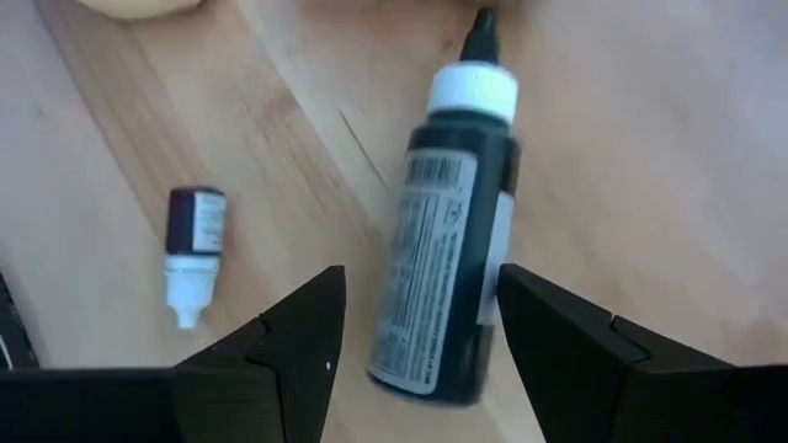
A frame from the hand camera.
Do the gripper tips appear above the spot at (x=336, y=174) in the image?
no
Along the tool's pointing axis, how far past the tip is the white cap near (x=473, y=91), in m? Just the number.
0.027
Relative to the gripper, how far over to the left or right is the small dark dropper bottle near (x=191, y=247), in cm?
left: 7.9
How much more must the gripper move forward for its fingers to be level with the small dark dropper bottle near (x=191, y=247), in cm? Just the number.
2.8
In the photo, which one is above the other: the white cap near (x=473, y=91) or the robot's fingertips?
the white cap near (x=473, y=91)
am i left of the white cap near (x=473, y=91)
yes
